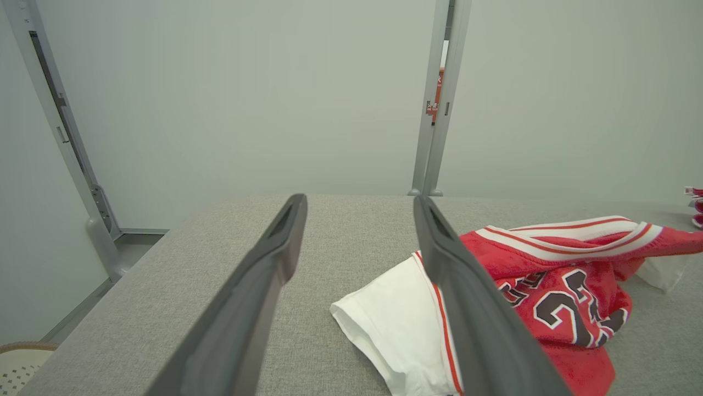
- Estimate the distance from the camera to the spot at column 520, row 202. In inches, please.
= 19
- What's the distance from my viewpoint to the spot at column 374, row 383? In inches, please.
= 8
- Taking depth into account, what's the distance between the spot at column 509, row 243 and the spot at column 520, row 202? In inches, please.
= 11
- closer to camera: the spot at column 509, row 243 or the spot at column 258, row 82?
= spot at column 509, row 243
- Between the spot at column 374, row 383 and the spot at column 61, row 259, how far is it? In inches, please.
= 29
